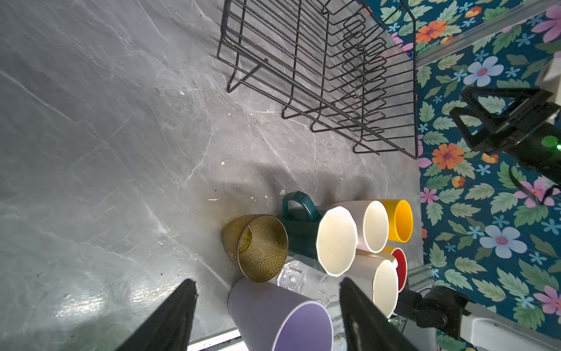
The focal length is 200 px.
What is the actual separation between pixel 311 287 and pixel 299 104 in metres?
0.329

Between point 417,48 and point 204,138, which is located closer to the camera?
point 204,138

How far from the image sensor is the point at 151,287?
0.234 metres

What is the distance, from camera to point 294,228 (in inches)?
11.03

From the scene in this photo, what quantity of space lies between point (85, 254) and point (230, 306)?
0.179m

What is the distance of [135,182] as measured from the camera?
232 mm

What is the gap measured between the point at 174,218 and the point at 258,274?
0.414ft

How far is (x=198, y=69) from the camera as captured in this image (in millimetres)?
283

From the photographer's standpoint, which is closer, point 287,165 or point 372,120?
point 287,165

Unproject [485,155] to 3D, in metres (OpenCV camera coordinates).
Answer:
(0.689, -0.065, 0.623)

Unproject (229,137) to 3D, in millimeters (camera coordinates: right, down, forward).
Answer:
(-62, -59, 303)

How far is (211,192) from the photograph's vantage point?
0.283 metres

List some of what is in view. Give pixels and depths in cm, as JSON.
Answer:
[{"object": "lilac tumbler", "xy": [273, 313], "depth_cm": 20.1}]

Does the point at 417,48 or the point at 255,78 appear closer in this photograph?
the point at 255,78

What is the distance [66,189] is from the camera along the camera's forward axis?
19.9 cm

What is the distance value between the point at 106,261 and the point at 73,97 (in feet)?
0.551

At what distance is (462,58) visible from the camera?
2.262ft

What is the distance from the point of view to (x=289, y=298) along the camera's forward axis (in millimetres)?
215
